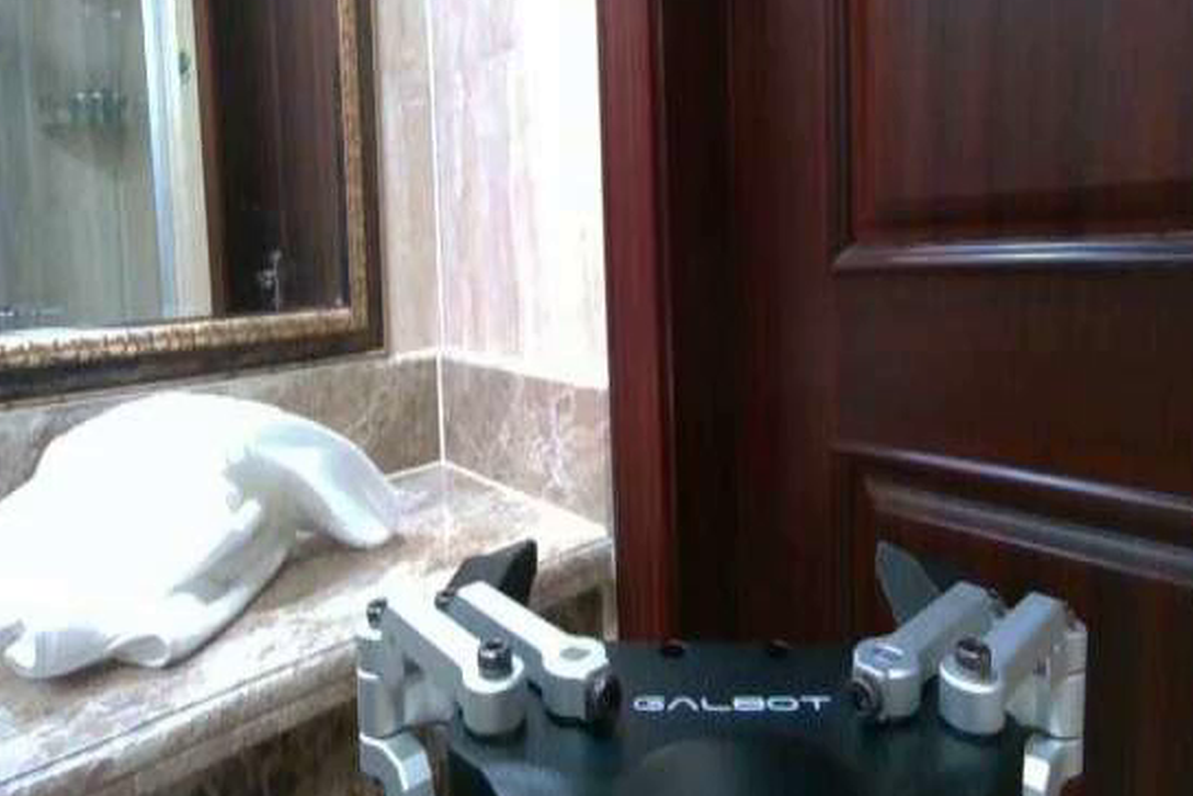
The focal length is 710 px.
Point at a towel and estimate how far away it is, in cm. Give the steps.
Position in the image: (161, 527)
Endpoints: (99, 415), (222, 630)
Size in the image = √((222 − 99)² + (630 − 415)²) = 248 px
Real size ≈ 21.3 cm
Distance from the camera = focal length × real size ÷ size in the image = 710 × 21.3 ÷ 248 = 61.0 cm
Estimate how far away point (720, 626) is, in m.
0.737
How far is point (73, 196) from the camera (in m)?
2.056
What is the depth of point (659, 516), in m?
0.706
